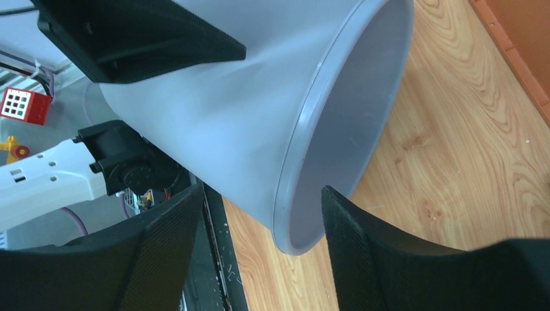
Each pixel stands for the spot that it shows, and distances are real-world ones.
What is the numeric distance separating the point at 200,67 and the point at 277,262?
0.294m

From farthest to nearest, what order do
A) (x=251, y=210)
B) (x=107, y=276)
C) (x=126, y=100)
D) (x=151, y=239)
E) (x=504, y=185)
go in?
(x=504, y=185) → (x=126, y=100) → (x=251, y=210) → (x=151, y=239) → (x=107, y=276)

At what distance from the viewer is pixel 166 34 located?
0.139 m

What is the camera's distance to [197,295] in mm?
425

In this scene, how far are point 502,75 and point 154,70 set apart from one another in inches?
15.37

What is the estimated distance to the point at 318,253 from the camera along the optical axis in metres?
0.377

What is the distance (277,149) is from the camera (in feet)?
0.563

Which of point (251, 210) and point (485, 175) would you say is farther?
point (485, 175)

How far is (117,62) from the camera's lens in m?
0.153

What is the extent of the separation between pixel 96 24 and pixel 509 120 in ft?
1.354

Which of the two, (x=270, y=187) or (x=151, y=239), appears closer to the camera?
(x=151, y=239)

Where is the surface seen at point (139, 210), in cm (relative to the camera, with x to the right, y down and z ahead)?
(-22.9, 9.8, 47.8)

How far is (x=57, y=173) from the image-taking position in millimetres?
294

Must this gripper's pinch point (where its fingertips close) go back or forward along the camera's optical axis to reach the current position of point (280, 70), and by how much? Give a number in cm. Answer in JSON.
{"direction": "forward", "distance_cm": 2.3}

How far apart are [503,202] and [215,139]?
33.4 cm

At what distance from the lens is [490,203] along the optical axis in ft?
1.055

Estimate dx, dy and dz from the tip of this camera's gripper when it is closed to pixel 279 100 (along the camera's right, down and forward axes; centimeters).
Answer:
(1.0, -5.2, 1.9)

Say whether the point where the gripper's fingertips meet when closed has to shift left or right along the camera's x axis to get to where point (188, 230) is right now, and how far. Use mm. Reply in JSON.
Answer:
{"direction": "left", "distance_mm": 31}

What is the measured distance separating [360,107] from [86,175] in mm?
309

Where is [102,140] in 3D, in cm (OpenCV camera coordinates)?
(-20.5, -1.6, 33.5)

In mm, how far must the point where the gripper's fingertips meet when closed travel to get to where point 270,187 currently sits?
36

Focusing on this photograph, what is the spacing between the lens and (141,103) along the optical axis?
0.264 m

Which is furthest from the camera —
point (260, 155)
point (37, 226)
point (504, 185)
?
point (37, 226)

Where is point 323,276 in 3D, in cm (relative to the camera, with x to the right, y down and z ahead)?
(6.9, 16.3, 37.0)

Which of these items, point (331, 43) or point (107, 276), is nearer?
point (107, 276)

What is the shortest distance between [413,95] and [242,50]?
0.285m

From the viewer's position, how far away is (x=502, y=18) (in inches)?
13.07
